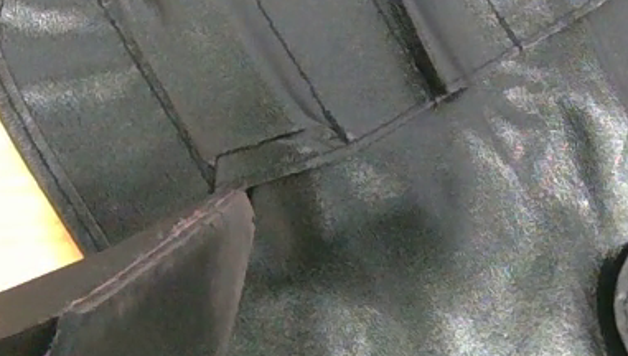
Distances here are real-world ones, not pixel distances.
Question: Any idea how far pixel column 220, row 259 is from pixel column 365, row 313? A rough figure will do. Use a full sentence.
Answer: The distance of pixel column 220, row 259 from pixel column 365, row 313 is about 0.07 metres.

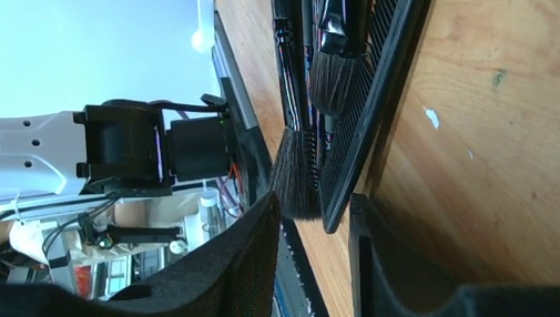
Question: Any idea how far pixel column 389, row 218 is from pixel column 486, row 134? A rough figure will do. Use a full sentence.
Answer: The distance of pixel column 389, row 218 from pixel column 486, row 134 is about 0.06 metres.

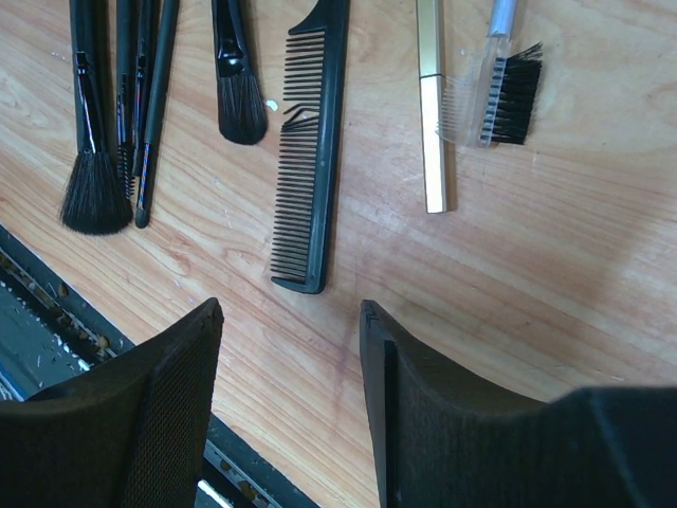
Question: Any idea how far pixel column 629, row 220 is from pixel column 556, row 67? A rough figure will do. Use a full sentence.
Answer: The distance of pixel column 629, row 220 from pixel column 556, row 67 is about 0.04 metres.

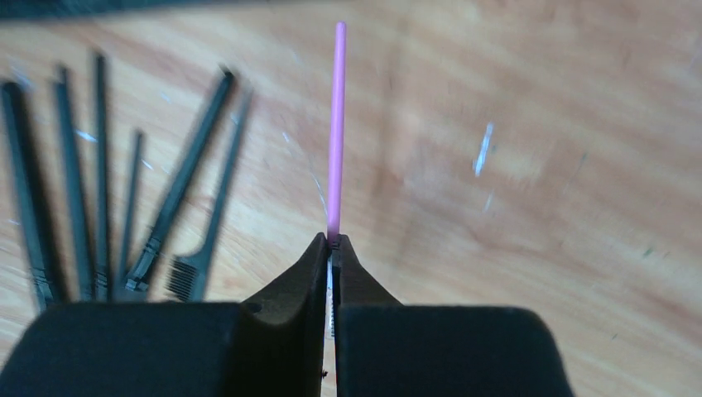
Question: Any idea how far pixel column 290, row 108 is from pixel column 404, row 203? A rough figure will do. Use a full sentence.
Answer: The distance of pixel column 290, row 108 from pixel column 404, row 203 is about 0.08 metres.

